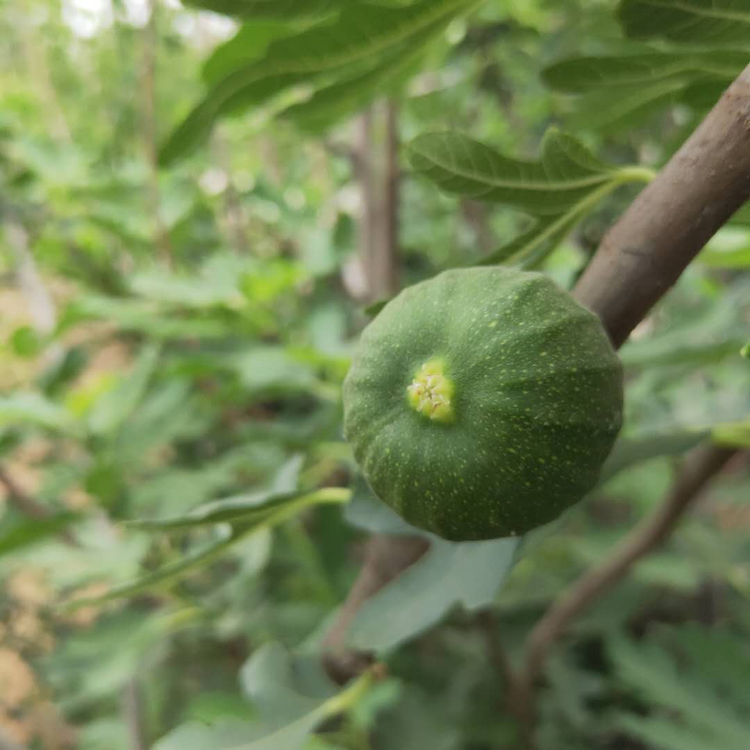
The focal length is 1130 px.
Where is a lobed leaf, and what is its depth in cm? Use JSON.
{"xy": [511, 175], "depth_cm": 23.4}
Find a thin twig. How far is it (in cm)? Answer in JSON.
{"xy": [612, 569], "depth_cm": 40.6}
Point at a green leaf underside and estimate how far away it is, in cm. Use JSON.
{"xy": [226, 532], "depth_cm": 25.7}
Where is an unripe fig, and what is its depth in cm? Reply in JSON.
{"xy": [483, 403], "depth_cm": 20.6}
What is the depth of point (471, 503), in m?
0.201
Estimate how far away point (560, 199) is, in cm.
23.9
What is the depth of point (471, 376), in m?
0.210
